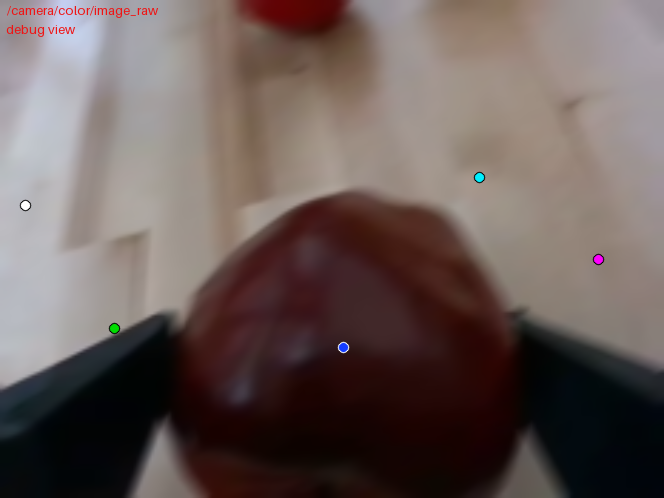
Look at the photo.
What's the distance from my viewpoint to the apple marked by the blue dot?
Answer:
3.0 inches
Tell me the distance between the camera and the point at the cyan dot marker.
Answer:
6.8 inches
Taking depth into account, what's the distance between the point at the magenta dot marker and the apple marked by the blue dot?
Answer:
4.4 inches
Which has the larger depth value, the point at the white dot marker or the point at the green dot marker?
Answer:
The point at the white dot marker
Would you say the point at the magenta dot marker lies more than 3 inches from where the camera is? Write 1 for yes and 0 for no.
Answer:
1
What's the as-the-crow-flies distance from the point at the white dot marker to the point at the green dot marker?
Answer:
3.7 inches
